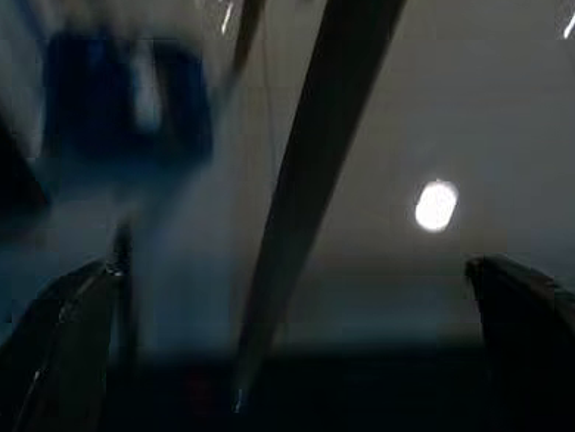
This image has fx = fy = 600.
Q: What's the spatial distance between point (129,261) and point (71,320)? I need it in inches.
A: 33.3in
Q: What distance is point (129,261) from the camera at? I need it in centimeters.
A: 90.3cm
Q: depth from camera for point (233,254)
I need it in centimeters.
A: 92.0cm
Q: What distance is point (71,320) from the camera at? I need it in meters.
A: 0.085m
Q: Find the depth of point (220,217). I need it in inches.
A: 37.5in
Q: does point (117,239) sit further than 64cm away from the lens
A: yep
